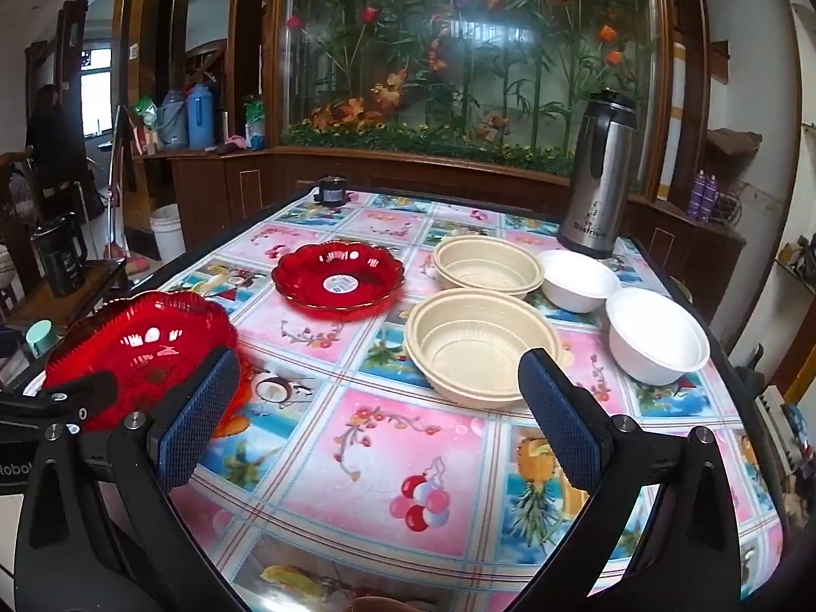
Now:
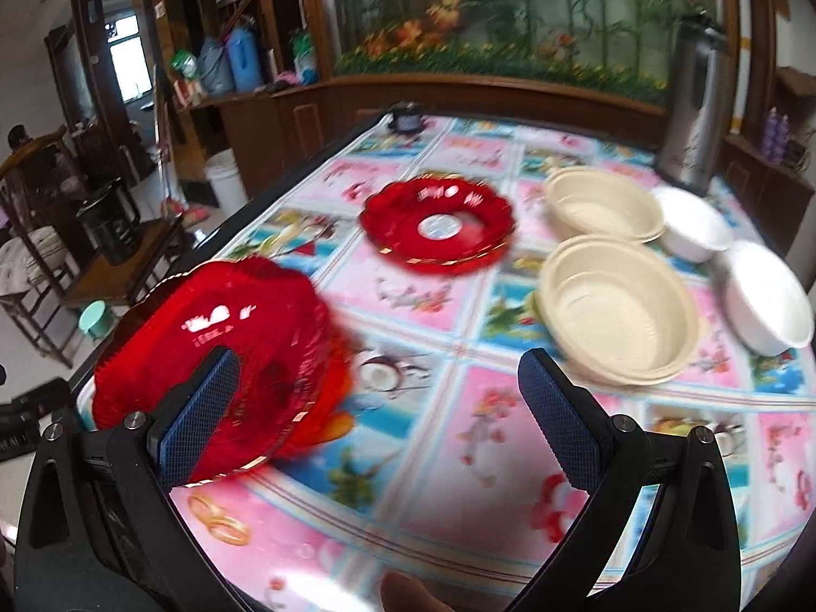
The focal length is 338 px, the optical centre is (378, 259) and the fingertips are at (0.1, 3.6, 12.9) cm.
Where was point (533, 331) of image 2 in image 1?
[405, 365]
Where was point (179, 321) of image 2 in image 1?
[119, 336]
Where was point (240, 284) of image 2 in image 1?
[172, 312]
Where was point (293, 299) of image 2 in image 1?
[213, 329]
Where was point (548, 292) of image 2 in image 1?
[412, 334]
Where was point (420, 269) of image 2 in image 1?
[318, 315]
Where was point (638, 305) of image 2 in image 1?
[509, 347]
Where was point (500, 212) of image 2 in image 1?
[393, 273]
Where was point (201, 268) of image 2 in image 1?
[143, 295]
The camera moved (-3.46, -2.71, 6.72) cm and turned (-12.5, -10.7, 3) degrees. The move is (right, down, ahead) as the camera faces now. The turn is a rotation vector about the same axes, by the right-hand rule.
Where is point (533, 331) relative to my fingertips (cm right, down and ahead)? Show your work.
Same point in image 1: (405, 365)
Lens distortion: too large to triangulate
Depth: about 24.1 cm
Right of the camera: about 12.1 cm
Down from the camera: about 5.6 cm
Offset = (right, down, depth) - fingertips = (12.1, 5.6, 24.1) - (0.1, 3.6, 12.9) = (12.0, 2.0, 11.2) cm
If I closed now, would that point be between the fingertips? no
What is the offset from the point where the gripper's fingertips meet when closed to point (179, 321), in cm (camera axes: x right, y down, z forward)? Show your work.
Same point in image 1: (119, 336)
Lens distortion: too large to triangulate
Depth: about 27.2 cm
Right of the camera: about -18.6 cm
Down from the camera: about 5.8 cm
Offset = (right, down, depth) - fingertips = (-18.6, 5.8, 27.2) - (0.1, 3.6, 12.9) = (-18.7, 2.2, 14.3) cm
If I closed now, would that point be between the fingertips? no
